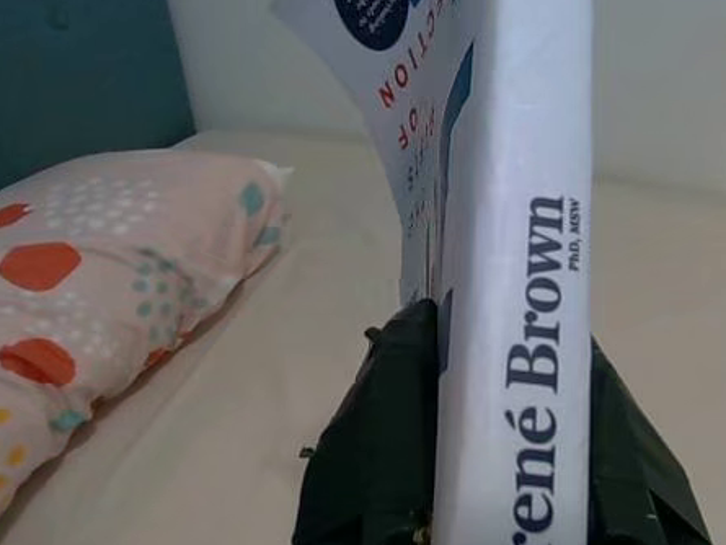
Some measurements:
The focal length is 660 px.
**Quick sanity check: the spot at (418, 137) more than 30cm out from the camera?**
nope

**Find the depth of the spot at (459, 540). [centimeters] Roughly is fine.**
6cm

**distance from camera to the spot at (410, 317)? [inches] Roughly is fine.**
3in

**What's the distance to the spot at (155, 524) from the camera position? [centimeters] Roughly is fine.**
53cm

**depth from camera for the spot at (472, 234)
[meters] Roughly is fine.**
0.07m

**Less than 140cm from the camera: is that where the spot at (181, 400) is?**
yep

